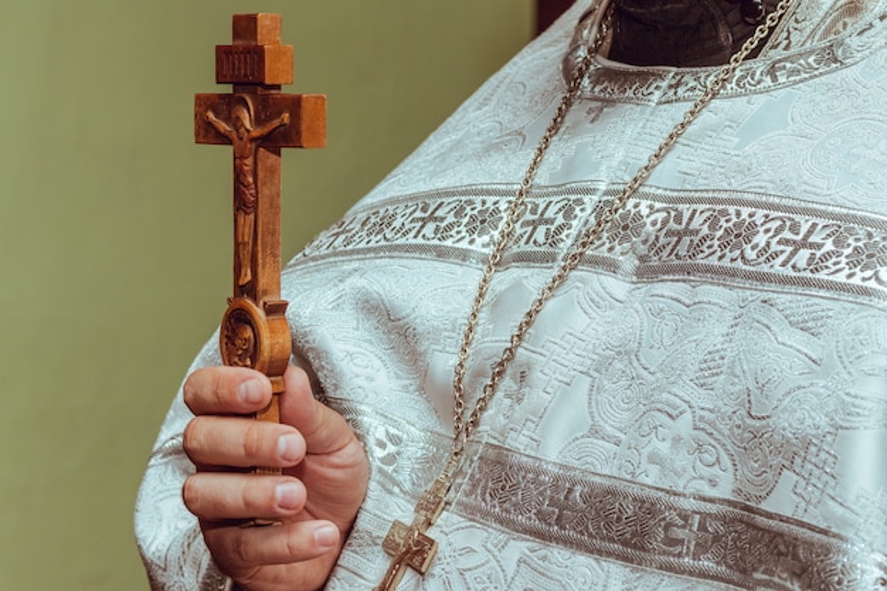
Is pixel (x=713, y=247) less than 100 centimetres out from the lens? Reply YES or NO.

YES.

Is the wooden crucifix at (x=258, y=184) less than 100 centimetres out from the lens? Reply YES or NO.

YES.

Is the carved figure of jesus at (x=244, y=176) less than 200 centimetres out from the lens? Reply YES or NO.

YES.

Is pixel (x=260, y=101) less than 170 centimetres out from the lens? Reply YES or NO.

YES.

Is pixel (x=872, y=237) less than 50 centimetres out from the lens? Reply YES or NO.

NO.

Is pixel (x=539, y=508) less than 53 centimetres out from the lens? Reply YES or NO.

NO.

